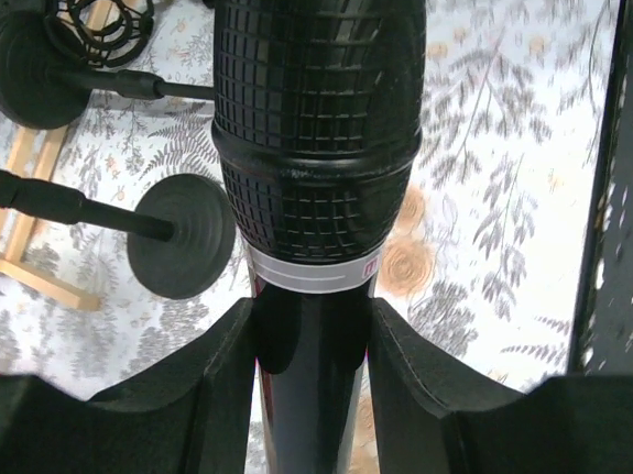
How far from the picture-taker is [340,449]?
15.2cm

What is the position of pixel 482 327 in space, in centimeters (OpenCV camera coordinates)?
(10.5, 5.7, 29.6)

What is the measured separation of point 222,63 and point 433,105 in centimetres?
27.9

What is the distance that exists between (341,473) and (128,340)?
1.031 ft

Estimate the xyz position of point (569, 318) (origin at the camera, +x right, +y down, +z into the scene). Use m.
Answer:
(0.150, 0.048, 0.276)

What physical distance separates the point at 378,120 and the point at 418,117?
13 mm

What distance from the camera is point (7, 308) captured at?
1.648 feet

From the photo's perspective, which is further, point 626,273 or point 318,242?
point 626,273

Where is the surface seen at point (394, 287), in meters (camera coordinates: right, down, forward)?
(0.054, 0.035, 0.326)

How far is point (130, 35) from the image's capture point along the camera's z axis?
0.462 m

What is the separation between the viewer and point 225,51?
86 mm

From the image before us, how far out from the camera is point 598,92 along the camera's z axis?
0.964 feet

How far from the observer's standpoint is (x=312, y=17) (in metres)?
0.076

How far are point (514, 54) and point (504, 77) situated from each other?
0.017m

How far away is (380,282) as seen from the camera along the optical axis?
33.1 centimetres

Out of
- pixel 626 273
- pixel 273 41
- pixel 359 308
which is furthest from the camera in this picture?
pixel 626 273

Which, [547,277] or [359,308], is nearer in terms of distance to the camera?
[359,308]

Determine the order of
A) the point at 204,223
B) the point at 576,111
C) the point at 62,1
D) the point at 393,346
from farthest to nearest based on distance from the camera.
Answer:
1. the point at 62,1
2. the point at 204,223
3. the point at 576,111
4. the point at 393,346

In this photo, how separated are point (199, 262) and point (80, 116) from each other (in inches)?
10.00

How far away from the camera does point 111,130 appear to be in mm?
485

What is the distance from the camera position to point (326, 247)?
10.0cm

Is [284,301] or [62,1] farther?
[62,1]

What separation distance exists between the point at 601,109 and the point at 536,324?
140mm
